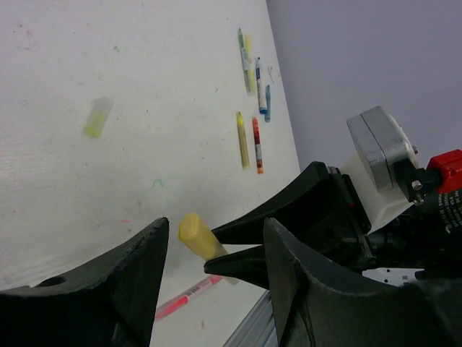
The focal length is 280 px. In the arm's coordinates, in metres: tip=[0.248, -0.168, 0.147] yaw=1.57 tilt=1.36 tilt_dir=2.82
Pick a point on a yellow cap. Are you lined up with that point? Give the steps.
Yellow cap: pixel (195, 234)
Spot straight below the gripper: (69, 239)
Error right in the picture ≈ 0.042 m
Error up in the picture ≈ 0.002 m
Picture right, in the arm's axes = (cos(yaw), sin(yaw)) = (cos(1.57), sin(1.57)) = (0.001, 1.000)
Picture up, in the arm's axes = (-sin(yaw), cos(yaw)) = (-1.000, 0.001)
Move = error right × picture right + error up × picture up = 0.042 × (0.001, 1.000) + 0.002 × (-1.000, 0.001) = (-0.002, 0.042) m
New position = tip + move = (0.248, -0.168) + (-0.002, 0.042) = (0.246, -0.126) m
Distance to move = √((-0.002)² + 0.042²) = 0.042 m
Lined up (within 0.02 m)? 0.042 ≥ 0.02, so no
